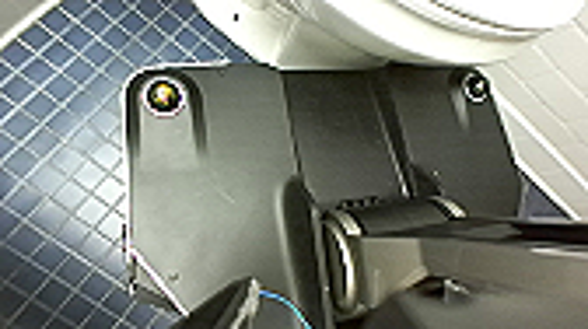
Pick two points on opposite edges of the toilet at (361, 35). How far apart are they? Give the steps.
Physical span ≈ 59.1 cm
Edges: (229, 35), (537, 35)
Apparent span = 537 − 229 = 308 px
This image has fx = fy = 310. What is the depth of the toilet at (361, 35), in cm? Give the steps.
Distance = focal length × physical span / apparent span = 310 × 59.1 / 308 = 59.5 cm
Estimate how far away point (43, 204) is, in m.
0.611
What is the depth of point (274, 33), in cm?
75.2
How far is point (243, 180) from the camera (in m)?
0.423
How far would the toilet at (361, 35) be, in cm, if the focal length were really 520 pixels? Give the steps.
Distance = focal length × physical span / apparent span = 520 × 59.1 / 308 = 99.8 cm
